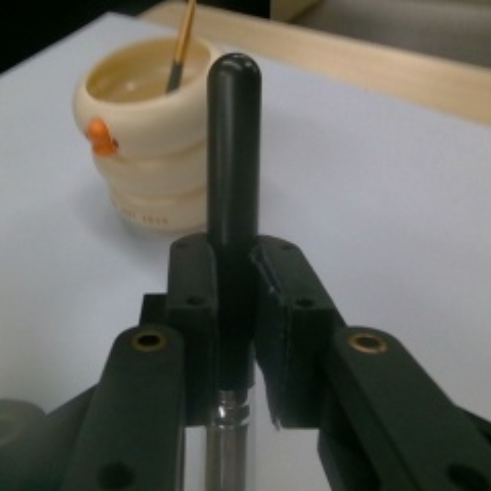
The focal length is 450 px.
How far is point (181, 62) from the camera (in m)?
0.279
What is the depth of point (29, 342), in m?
0.273
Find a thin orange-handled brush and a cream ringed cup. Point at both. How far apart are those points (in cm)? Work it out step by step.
Thin orange-handled brush: pixel (181, 46), depth ≈ 27.7 cm
Cream ringed cup: pixel (152, 152), depth ≈ 25.0 cm
Difference across the image ≈ 7.4 cm
Depth difference = 27.7 - 25.0 = 2.7 cm
Total distance = sqrt(difference across the image^2 + depth difference^2) = sqrt(7.4^2 + 2.7^2) = 7.9 cm
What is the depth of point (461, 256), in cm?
25.0
